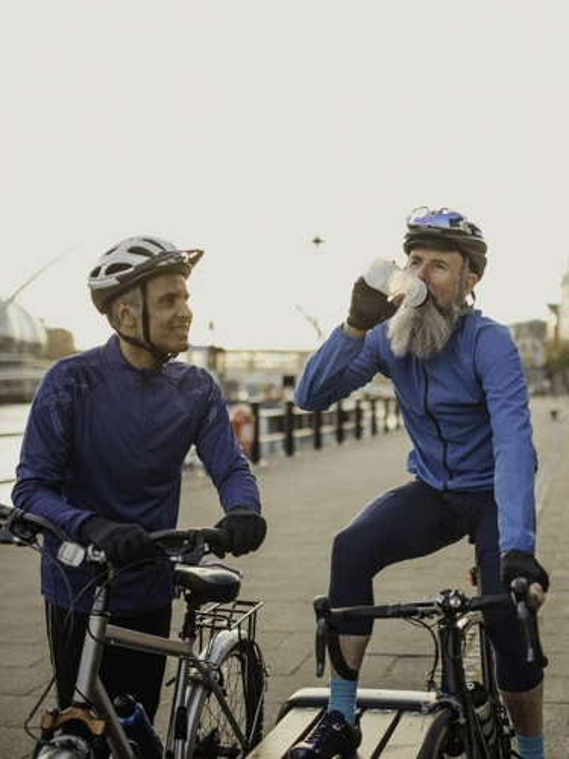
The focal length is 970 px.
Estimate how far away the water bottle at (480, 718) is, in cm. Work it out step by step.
Opposite edges: (479, 681), (483, 756)
True size ~ 22.2 cm
Apparent size = sqrt((483 - 479)**2 + (756 - 681)**2) = 75 px
Depth = focal length * true size / apparent size = 970 * 22.2 / 75 = 287.1 cm
